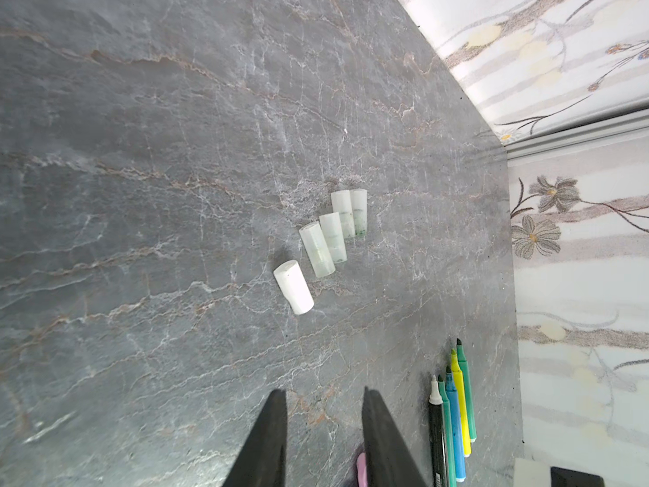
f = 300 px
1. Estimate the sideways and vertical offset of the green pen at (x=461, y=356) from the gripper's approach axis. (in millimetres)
178 mm to the right, 222 mm down
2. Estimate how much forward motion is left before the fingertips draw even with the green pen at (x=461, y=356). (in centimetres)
~21.7 cm
